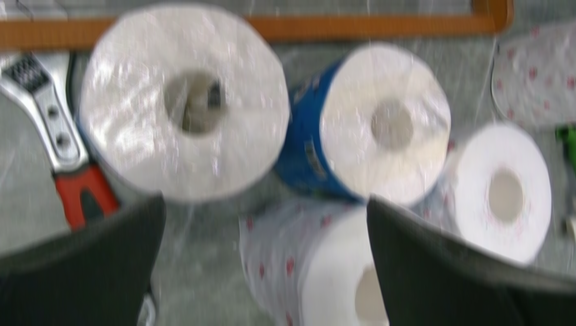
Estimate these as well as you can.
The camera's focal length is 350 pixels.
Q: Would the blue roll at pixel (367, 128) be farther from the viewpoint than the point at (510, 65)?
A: no
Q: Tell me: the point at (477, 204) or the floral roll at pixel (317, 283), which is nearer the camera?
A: floral roll at pixel (317, 283)
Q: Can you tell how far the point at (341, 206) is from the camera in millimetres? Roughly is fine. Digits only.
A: 234
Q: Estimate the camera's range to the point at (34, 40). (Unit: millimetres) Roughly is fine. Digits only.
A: 222
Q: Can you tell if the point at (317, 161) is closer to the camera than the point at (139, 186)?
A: no
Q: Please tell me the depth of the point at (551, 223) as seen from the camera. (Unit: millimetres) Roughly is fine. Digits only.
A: 474
